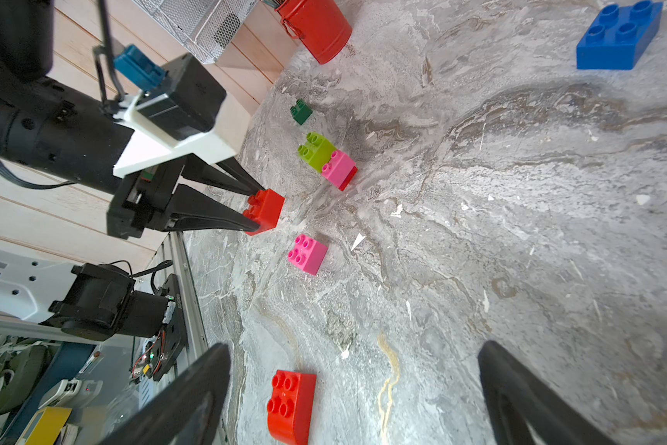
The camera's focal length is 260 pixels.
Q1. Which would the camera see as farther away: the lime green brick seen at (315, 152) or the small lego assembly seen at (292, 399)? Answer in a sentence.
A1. Between the lime green brick seen at (315, 152) and the small lego assembly seen at (292, 399), the one lying at greater depth is the lime green brick.

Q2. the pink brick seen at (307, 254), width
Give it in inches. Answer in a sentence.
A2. The physical width of the pink brick seen at (307, 254) comes out to 1.3 inches.

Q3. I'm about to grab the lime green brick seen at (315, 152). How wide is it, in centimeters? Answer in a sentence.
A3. A gripper closing on the lime green brick seen at (315, 152) needs an opening of about 3.3 centimeters.

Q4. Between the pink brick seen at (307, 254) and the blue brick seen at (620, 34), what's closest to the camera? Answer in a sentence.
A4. Out of the pink brick seen at (307, 254) and the blue brick seen at (620, 34), closest to the camera is the blue brick.

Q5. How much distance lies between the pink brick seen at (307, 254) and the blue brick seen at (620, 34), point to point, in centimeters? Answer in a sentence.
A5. The estimated distance from the blue brick seen at (620, 34) to the pink brick seen at (307, 254) is 29.0 centimeters.

